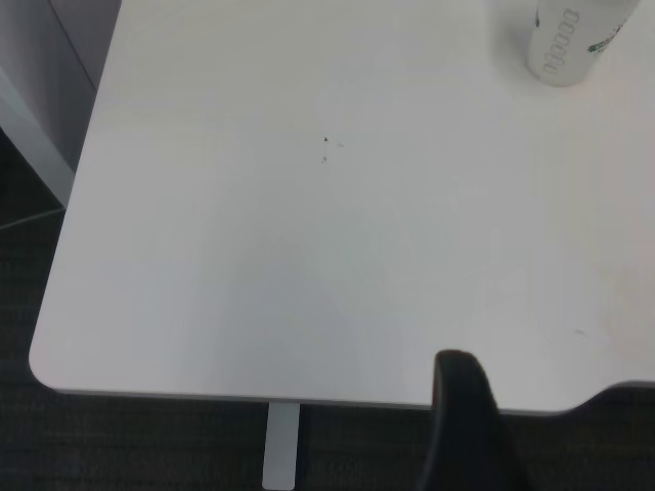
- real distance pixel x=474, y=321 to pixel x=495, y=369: 1.6 in.
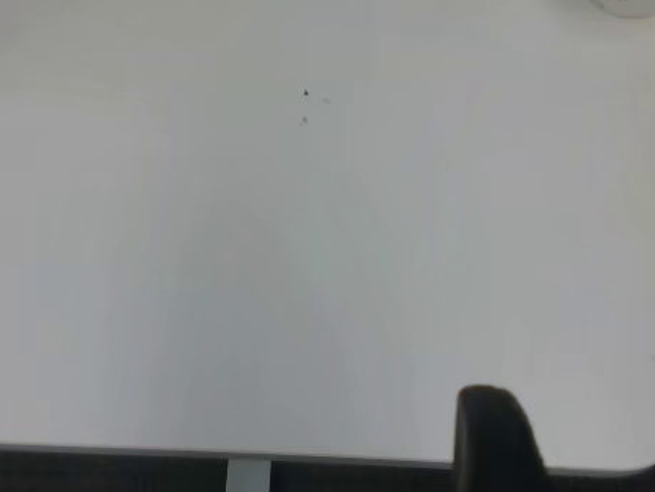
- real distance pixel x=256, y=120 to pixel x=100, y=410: 8.3 in.
